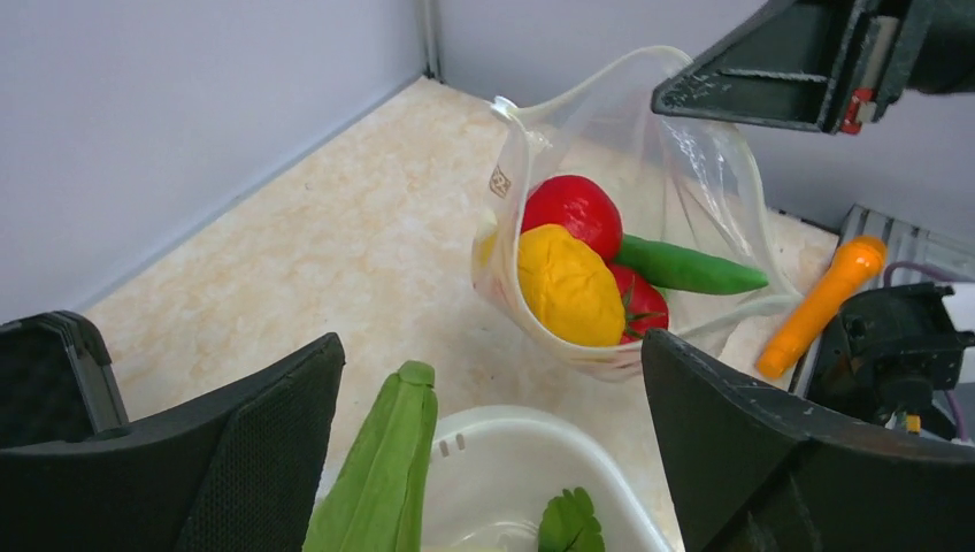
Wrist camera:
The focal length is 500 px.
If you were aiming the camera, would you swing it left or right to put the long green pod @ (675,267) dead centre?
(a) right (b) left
(a)

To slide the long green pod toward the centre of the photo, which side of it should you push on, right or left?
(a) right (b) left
(a)

